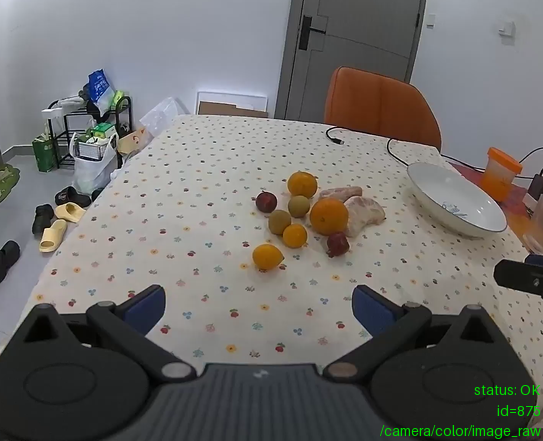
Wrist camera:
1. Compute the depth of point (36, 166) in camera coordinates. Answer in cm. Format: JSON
{"answer_cm": 170}
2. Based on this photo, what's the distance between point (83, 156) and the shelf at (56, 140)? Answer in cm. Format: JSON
{"answer_cm": 50}
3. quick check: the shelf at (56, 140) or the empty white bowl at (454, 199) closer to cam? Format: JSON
{"answer": "empty white bowl"}
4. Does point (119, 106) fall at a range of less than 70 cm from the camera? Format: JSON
{"answer": false}
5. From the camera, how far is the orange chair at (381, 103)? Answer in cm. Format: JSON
{"answer_cm": 83}
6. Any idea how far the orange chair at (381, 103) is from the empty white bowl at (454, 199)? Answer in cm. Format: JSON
{"answer_cm": 51}
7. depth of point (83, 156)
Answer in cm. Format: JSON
{"answer_cm": 146}
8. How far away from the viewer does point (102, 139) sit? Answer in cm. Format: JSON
{"answer_cm": 144}
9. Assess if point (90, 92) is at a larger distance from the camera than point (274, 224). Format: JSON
{"answer": true}
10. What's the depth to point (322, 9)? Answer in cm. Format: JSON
{"answer_cm": 138}
